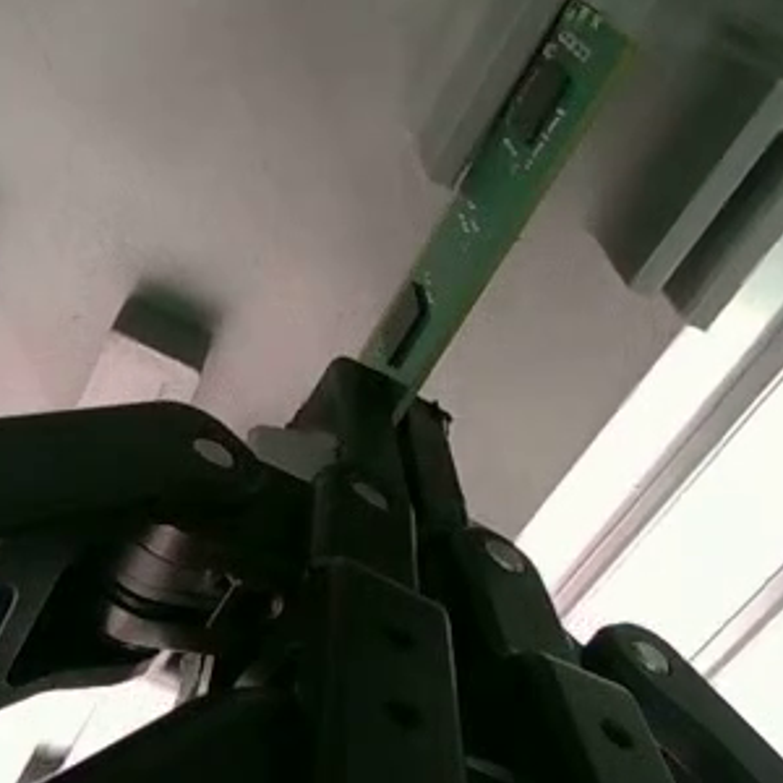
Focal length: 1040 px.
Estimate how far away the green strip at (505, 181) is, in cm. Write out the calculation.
Actual size ≈ 5.8 cm
Endpoints: (388, 372), (605, 20)
Size in the image = √((605 − 388)² + (372 − 20)²) = 414 px
Distance from the camera = focal length × actual size ÷ size in the image = 1040 × 5.8 ÷ 414 = 14.6 cm
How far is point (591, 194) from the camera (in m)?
0.172
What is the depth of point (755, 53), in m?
0.160
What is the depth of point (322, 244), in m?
0.178
